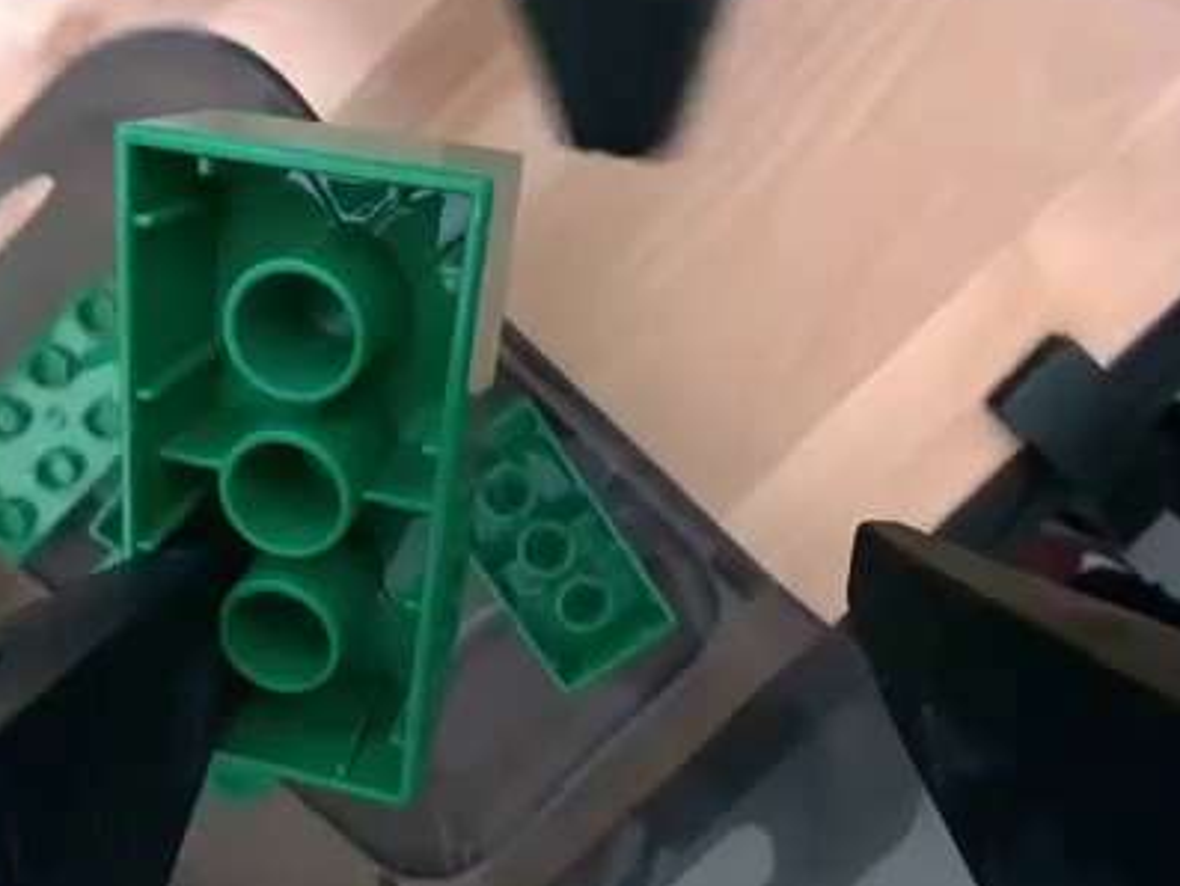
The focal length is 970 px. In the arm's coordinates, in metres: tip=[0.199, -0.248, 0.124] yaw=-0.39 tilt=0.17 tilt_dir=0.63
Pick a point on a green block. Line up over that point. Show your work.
Green block: pixel (560, 569)
Where the gripper would land: (447, 375)
Error right in the image: about 0.023 m
Error up in the image: about -0.041 m
Image right, in the arm's axes = (cos(yaw), sin(yaw)) = (cos(-0.39), sin(-0.39)) = (0.925, -0.380)
Image up, in the arm's axes = (-sin(yaw), cos(yaw)) = (0.380, 0.925)
Move = error right * image right + error up * image up = 0.023 * (0.925, -0.380) + (-0.041) * (0.380, 0.925) = (0.006, -0.047) m
New position = tip + move = (0.199, -0.248) + (0.006, -0.047) = (0.205, -0.295) m
Length of the move = sqrt(0.006^2 + (-0.047)^2) = 0.047 m
Lined up before moving (within 0.02 m)? 0.047 >= 0.02, so no
